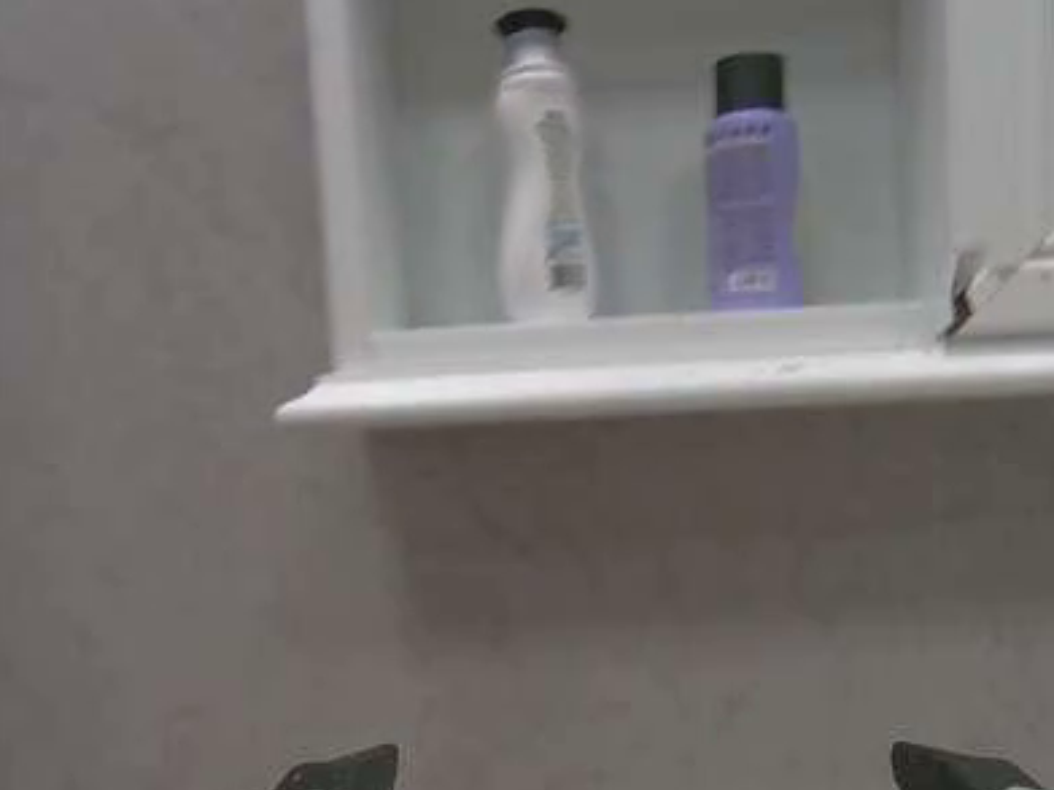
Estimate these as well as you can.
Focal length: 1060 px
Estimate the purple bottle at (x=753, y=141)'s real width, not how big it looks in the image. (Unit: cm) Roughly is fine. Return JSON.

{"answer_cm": 4}

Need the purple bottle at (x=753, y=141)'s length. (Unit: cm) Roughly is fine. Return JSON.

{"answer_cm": 11}

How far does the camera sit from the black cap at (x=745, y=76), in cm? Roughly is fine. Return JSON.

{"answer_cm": 48}

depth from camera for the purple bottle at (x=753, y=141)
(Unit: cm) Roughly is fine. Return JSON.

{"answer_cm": 48}

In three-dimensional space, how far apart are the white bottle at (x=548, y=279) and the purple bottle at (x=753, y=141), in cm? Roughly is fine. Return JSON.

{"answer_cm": 11}

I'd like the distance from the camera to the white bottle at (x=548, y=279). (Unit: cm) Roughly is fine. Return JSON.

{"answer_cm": 49}

